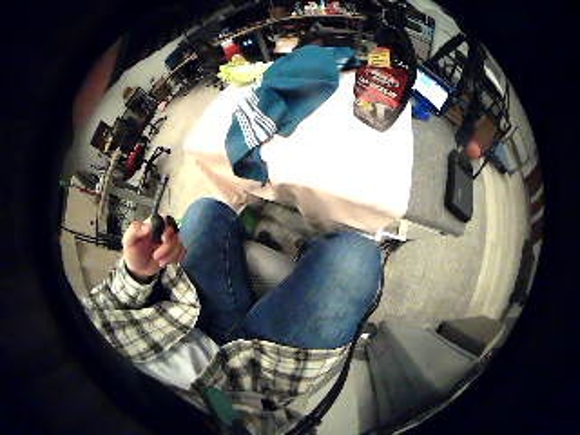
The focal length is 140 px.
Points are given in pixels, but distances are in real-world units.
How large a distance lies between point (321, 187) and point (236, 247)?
0.255 metres

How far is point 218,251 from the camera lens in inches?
10.96

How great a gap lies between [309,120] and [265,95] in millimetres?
105

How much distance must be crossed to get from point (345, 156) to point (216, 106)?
483mm

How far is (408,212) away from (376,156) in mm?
113

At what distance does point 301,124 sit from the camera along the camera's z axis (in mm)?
257

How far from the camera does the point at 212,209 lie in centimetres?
33.0

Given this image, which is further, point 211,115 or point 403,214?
point 211,115

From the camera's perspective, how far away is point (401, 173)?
0.194m

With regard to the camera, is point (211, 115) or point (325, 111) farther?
point (211, 115)

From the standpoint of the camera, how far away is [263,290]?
330 mm

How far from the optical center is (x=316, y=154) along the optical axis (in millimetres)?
236

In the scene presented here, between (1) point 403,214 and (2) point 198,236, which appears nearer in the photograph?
(1) point 403,214

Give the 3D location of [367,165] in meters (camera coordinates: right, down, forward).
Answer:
(0.125, -0.075, 0.211)

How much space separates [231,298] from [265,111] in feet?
1.277

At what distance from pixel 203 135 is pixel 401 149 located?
50.4cm

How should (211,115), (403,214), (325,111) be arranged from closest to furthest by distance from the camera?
(403,214) → (325,111) → (211,115)

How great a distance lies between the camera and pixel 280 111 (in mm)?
237

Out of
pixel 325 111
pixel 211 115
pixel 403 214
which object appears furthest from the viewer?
pixel 211 115

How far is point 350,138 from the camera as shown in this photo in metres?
0.228

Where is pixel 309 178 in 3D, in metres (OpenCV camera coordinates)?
(0.025, -0.053, 0.230)

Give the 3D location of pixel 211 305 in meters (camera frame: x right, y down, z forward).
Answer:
(-0.167, 0.192, 0.209)

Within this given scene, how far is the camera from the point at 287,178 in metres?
0.241
